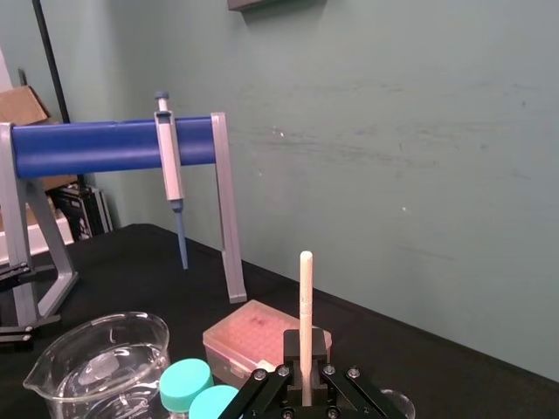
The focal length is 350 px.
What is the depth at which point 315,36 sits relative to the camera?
72.0cm

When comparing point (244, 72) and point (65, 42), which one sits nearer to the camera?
point (244, 72)

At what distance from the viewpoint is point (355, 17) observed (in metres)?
0.655

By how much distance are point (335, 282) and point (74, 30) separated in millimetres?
1442

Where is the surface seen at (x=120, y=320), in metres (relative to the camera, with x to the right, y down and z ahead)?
(-0.142, 0.093, 0.298)

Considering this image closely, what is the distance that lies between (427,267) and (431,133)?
27.2 cm

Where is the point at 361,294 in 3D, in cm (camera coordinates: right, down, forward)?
(19.3, 19.6, 84.7)

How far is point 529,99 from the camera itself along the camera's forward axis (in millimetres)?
524

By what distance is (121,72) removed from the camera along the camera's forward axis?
1.251 meters

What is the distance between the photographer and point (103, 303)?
1.753ft

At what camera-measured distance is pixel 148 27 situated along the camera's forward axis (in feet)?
3.517

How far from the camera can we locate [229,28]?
86.4 centimetres

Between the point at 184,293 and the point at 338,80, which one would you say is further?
the point at 338,80

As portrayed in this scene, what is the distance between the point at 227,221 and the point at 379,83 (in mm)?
409

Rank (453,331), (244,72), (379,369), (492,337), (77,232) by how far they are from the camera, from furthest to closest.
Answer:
1. (77,232)
2. (244,72)
3. (453,331)
4. (492,337)
5. (379,369)

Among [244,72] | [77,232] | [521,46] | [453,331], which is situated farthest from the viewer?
[77,232]

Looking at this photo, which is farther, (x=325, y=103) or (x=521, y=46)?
(x=325, y=103)

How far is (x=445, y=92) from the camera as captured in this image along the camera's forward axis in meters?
0.596

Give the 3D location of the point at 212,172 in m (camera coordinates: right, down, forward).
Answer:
(-0.220, -0.134, 1.079)

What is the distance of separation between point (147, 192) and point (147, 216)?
123 millimetres

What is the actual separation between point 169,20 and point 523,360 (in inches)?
47.52

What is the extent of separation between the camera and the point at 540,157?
0.535 metres

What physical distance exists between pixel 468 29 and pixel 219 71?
2.006 feet
